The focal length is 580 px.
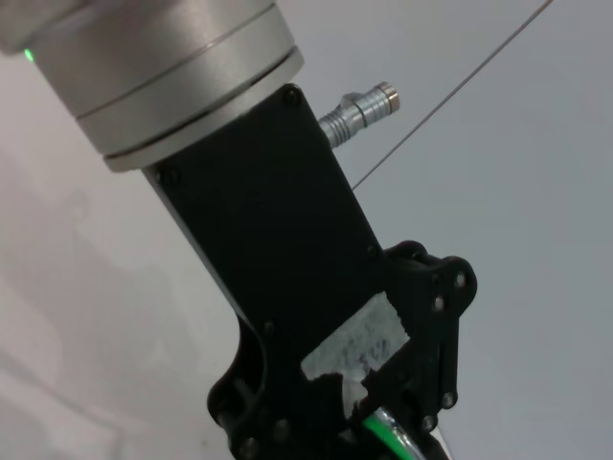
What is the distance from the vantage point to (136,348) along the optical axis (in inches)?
10.99

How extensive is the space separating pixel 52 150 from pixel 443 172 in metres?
0.284

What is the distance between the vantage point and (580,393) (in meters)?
0.372

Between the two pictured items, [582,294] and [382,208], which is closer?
[582,294]

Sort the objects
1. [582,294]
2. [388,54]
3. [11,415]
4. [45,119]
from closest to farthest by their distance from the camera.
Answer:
[11,415] < [45,119] < [582,294] < [388,54]

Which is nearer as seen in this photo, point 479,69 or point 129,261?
point 129,261

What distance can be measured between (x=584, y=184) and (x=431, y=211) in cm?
11.4

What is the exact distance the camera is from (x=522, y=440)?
39.6 centimetres

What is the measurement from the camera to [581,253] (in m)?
0.379

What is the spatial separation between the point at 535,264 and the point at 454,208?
3.02 inches

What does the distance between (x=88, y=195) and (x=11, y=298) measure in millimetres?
68

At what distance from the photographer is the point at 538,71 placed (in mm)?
403

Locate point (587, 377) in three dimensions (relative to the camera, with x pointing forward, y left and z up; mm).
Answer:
(369, -173, -92)

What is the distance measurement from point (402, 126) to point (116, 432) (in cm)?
31.1

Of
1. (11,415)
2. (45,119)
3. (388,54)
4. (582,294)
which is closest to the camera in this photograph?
(11,415)

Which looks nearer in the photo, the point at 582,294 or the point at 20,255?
the point at 20,255

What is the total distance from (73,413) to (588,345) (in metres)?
0.301

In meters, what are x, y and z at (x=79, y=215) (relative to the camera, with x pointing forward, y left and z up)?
(0.286, 0.114, 0.008)

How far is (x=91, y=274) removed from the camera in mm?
278

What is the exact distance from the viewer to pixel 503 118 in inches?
16.61

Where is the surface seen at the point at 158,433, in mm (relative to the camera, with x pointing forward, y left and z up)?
(266, 70, -92)

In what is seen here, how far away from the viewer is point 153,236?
313 mm

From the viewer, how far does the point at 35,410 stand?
0.234 m
